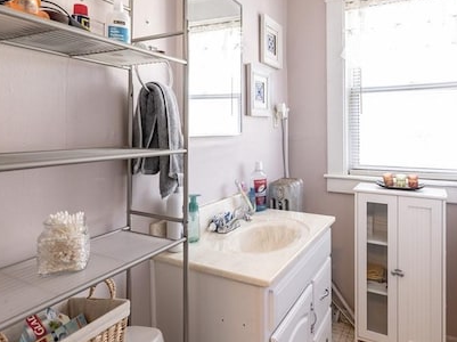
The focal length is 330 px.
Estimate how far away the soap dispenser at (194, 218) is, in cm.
134.8
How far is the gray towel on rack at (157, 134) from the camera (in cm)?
108.5
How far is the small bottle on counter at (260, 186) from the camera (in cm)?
190.3
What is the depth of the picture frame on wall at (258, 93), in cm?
196.1
